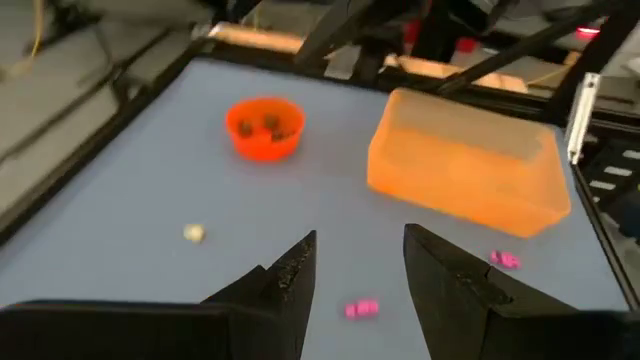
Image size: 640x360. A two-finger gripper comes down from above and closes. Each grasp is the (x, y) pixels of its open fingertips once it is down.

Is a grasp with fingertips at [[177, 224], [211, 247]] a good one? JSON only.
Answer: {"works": true}

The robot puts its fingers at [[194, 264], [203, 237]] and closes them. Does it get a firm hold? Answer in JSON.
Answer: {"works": false, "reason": "finger_hits_object"}

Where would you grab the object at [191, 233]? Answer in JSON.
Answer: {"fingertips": [[189, 249], [198, 224]]}

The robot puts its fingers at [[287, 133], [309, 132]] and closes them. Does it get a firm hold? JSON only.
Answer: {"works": true}

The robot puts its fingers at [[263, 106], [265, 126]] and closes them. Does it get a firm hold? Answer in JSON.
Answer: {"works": true}

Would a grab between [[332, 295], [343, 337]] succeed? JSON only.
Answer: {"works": false, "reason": "misses"}

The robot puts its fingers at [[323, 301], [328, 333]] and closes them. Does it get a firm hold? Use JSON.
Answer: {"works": false, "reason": "misses"}

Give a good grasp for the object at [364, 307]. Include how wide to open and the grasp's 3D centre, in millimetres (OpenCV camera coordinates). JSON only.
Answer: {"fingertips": [[356, 296], [364, 327]], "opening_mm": 33, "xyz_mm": [40, 137, 345]}

